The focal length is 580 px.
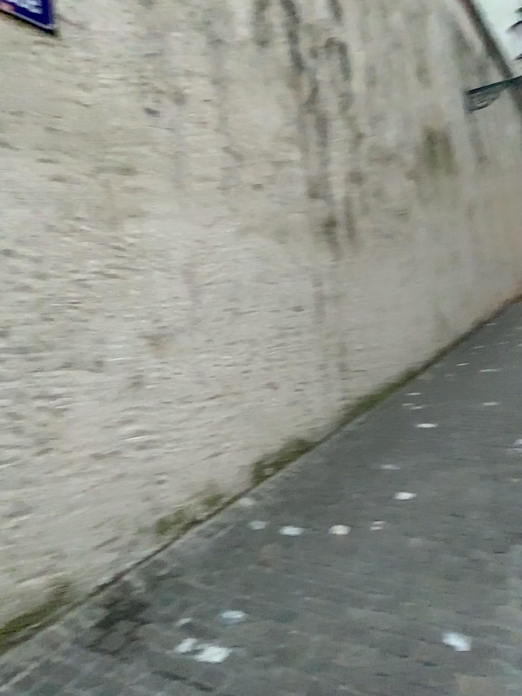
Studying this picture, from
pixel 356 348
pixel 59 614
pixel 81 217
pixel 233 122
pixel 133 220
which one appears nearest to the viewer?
pixel 59 614

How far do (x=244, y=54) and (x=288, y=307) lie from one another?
5.48 ft

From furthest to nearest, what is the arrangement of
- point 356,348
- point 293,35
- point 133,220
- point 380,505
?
1. point 356,348
2. point 293,35
3. point 380,505
4. point 133,220

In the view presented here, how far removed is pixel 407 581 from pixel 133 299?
1.78 meters

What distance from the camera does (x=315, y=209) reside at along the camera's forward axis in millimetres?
4375

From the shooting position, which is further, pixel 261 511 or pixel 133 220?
pixel 261 511

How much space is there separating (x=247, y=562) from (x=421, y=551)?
31.9 inches

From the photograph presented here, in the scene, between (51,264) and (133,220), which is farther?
(133,220)

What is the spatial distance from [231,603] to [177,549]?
0.53m

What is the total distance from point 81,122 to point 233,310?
1.33 m

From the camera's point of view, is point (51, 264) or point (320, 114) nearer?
point (51, 264)

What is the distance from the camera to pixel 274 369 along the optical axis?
148 inches

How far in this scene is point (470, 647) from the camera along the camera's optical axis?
2.04m

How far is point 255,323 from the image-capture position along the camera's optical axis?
3625 millimetres

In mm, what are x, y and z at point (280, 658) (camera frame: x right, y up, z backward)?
(71, -1122, -2043)

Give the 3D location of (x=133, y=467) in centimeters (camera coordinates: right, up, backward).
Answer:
(-59, -59, -270)

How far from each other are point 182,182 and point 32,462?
1684 millimetres

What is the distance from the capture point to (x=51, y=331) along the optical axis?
240 centimetres

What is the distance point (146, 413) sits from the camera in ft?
9.20

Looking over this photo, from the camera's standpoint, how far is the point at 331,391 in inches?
173

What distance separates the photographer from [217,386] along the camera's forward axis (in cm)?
327

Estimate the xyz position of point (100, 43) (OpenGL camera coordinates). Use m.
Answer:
(-0.76, 1.41, -2.75)

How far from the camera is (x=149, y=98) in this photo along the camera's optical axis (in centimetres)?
300
